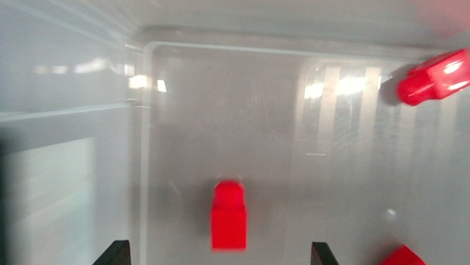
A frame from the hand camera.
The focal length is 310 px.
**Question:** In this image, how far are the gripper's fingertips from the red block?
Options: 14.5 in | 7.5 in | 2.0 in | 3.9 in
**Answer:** 3.9 in

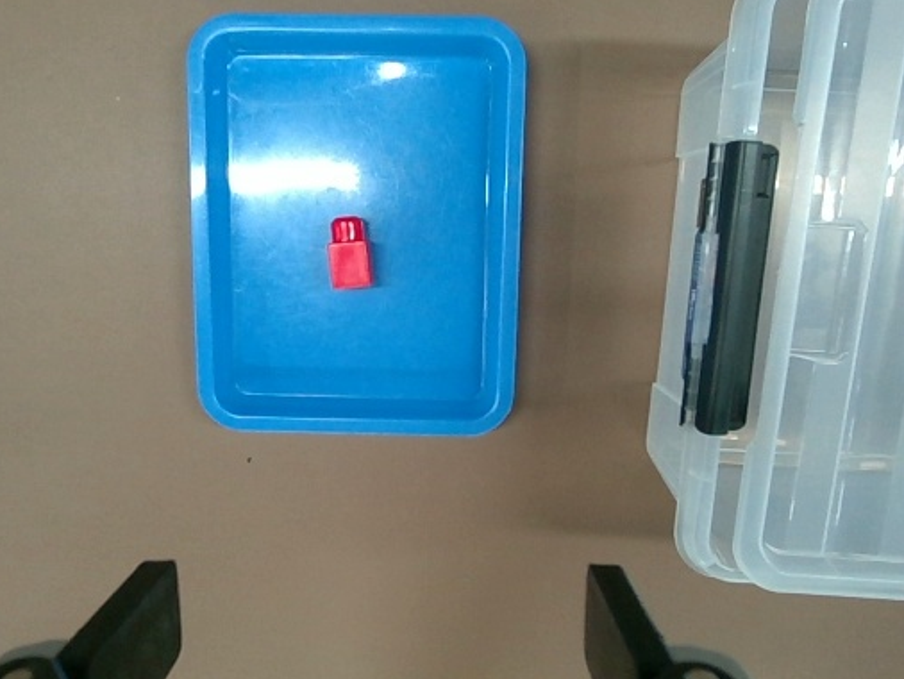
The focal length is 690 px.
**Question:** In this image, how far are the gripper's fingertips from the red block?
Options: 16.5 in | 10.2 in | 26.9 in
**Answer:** 16.5 in

